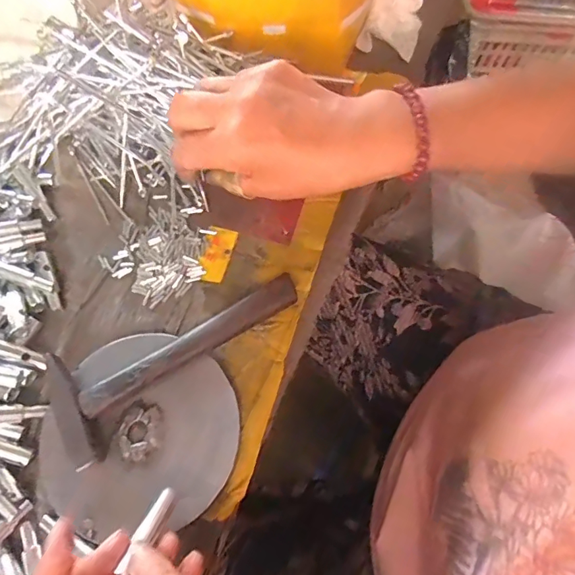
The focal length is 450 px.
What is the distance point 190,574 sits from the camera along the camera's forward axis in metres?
0.232

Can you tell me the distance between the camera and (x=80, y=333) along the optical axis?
1.068 ft

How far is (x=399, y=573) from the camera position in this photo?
0.361 metres

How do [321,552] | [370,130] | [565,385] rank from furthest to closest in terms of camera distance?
[321,552], [370,130], [565,385]

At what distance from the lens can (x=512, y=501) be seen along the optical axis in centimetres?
25.8

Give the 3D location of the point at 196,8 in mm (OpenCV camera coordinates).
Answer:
(-77, -235, 376)

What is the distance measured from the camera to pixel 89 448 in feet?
0.897

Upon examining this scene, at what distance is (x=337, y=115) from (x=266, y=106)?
0.157 feet

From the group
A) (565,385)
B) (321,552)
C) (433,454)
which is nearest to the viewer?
(565,385)

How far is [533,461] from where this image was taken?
0.254 meters

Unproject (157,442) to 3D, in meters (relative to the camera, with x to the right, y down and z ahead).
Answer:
(-0.083, 0.099, 0.285)

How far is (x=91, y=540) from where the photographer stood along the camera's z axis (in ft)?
0.868

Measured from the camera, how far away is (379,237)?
2.925ft

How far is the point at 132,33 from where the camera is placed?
13.77 inches

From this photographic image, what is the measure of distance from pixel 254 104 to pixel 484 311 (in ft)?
1.115

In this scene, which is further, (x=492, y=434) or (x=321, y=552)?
(x=321, y=552)

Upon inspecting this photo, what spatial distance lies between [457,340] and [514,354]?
160 mm

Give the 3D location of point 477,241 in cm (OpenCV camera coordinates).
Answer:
(30.4, -7.3, 71.4)

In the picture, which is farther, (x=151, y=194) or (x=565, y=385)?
(x=151, y=194)

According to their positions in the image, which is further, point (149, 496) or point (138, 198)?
point (138, 198)

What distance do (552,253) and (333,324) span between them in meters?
0.452

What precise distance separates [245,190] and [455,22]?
0.747 m

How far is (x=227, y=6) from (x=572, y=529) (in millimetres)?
415
